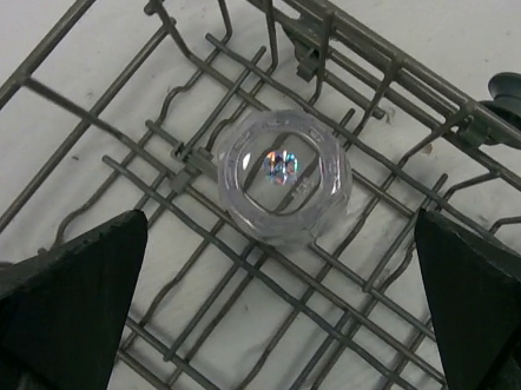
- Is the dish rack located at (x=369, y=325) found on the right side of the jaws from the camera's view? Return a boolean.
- True
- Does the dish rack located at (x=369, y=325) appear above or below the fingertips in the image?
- Below
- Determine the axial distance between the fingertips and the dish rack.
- 11 millimeters
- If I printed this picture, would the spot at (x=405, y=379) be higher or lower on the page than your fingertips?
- Lower
